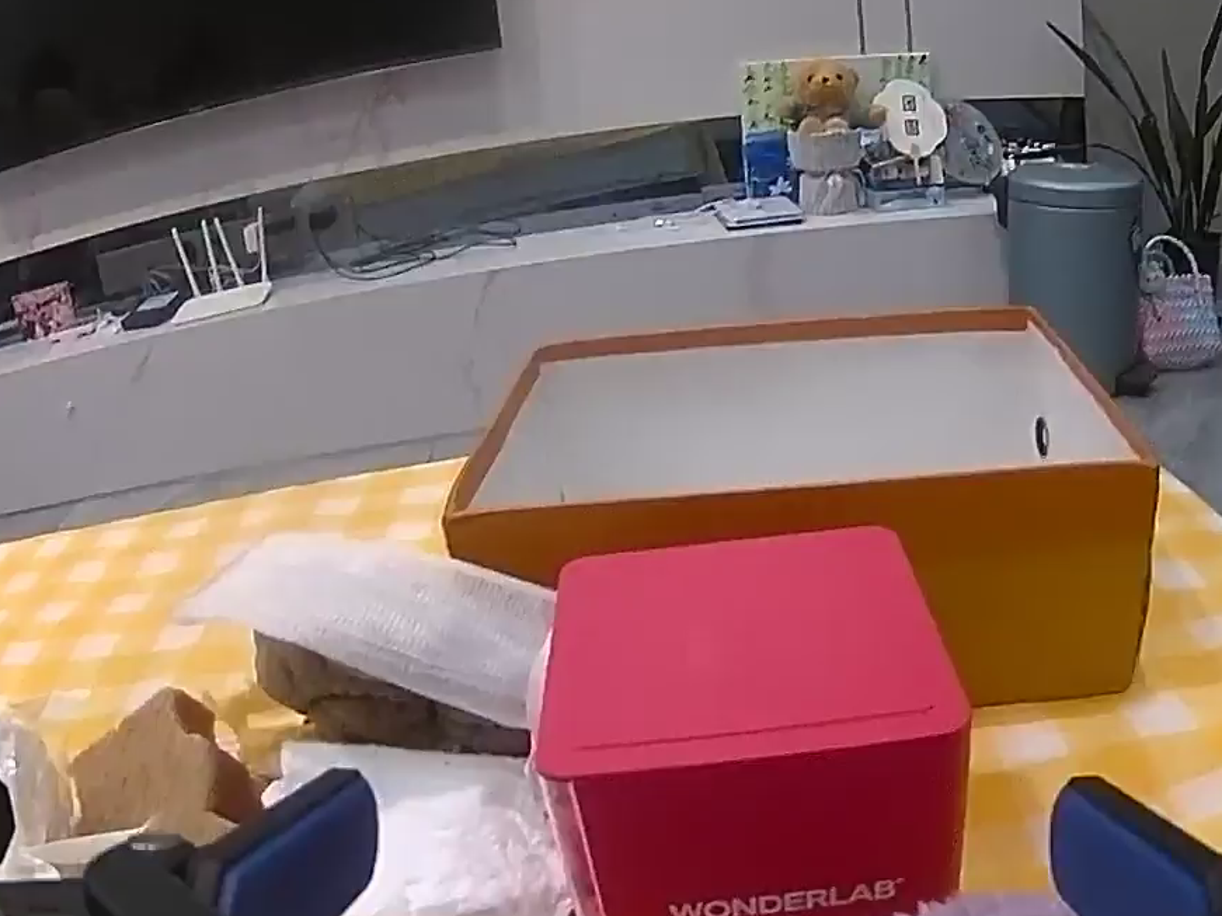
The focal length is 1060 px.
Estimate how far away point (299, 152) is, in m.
1.89
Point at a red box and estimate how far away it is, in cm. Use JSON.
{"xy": [752, 717], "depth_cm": 29.6}
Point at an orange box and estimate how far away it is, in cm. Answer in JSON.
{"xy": [963, 432], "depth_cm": 61.6}
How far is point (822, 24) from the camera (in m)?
1.91
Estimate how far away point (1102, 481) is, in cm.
41.4
